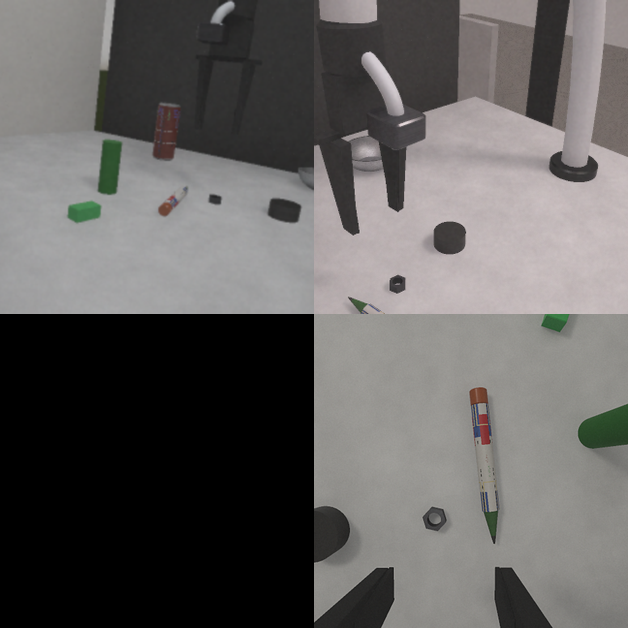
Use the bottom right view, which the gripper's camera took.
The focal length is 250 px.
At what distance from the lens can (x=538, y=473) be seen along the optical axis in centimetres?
23.7

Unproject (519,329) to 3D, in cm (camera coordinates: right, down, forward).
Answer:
(4.6, -13.4, 23.3)

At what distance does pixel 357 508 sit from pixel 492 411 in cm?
15.9

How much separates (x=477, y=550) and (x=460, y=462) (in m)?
0.09

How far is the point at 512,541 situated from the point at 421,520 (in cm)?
9.1

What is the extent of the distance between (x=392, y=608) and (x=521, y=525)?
14.9 centimetres

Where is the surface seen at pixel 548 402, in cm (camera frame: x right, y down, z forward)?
(7.4, -6.5, 23.5)

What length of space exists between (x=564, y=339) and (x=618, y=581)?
240 mm

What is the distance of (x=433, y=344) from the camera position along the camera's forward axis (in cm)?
23.1

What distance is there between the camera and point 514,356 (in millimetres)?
233

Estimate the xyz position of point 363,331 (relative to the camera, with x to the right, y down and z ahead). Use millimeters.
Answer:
(-100, -131, 230)

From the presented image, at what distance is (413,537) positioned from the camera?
0.774 ft

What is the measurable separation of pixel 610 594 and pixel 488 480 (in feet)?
0.55

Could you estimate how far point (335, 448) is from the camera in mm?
232

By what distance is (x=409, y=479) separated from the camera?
234 mm

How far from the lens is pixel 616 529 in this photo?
0.24 m

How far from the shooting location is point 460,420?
0.23 metres

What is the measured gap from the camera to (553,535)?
23.9 centimetres
